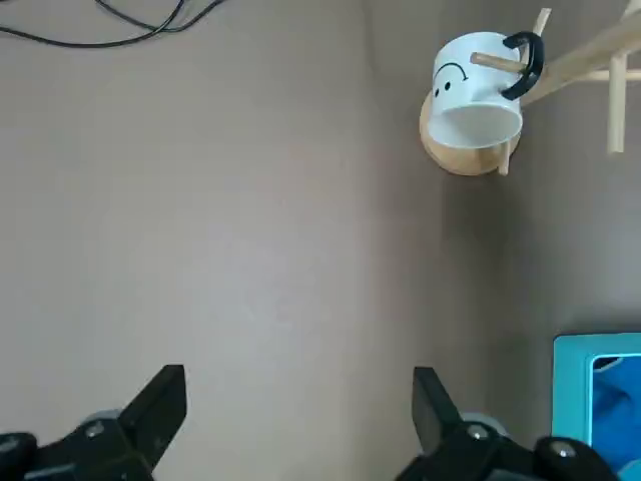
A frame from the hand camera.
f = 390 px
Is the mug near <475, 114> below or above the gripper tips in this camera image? Above
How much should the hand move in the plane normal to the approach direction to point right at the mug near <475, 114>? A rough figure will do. Right 6 in / up 6 in
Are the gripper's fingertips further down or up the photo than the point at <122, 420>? Up
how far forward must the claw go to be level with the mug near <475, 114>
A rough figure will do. 10 in
